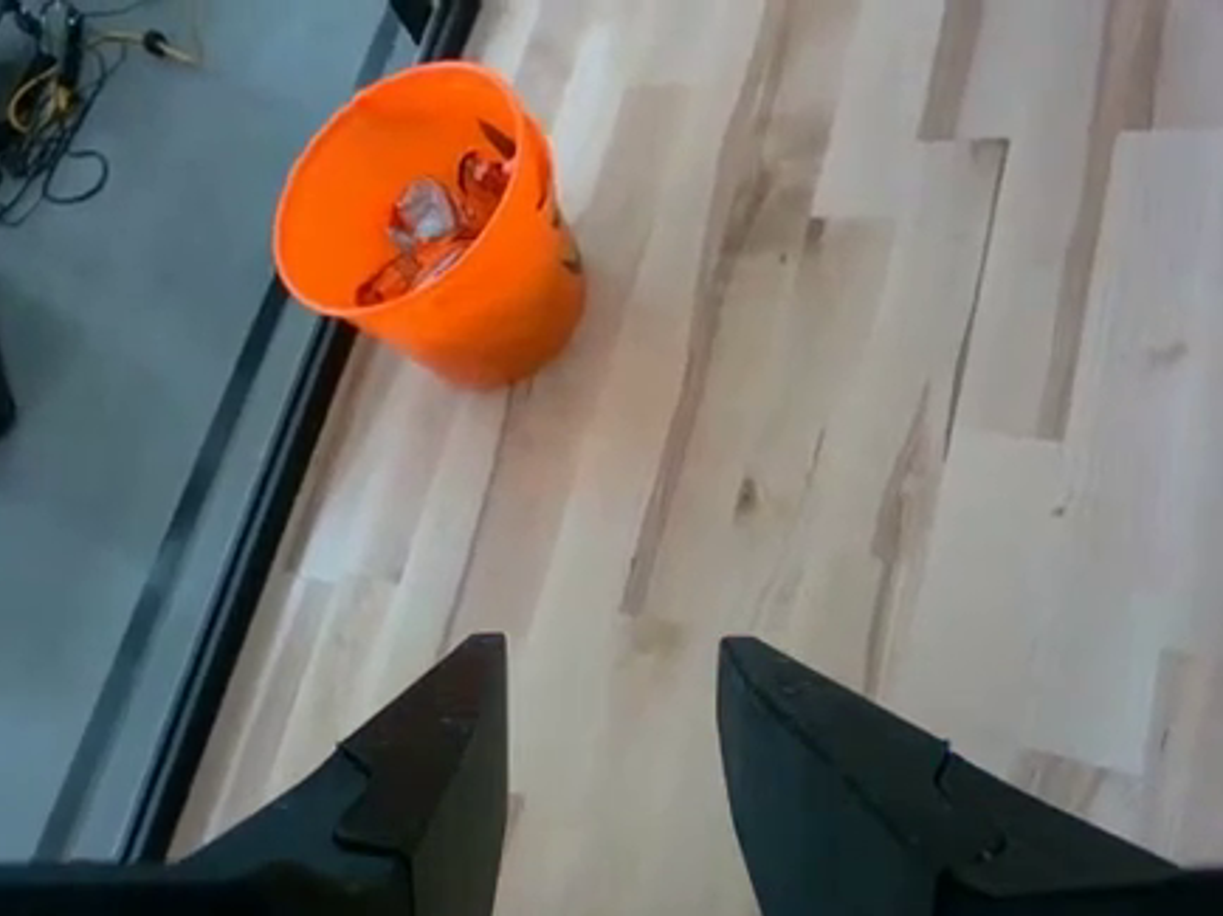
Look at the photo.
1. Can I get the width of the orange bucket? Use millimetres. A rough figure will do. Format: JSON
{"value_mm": 165}
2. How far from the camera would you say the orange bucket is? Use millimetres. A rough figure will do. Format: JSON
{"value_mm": 459}
